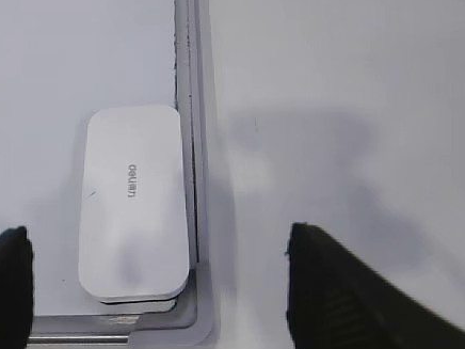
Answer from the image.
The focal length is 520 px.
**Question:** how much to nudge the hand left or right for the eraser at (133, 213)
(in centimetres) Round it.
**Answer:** Left 1cm.

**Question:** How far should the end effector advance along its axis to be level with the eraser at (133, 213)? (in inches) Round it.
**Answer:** Roughly 6in.

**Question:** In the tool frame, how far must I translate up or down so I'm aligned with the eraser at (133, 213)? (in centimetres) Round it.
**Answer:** Down 8cm.

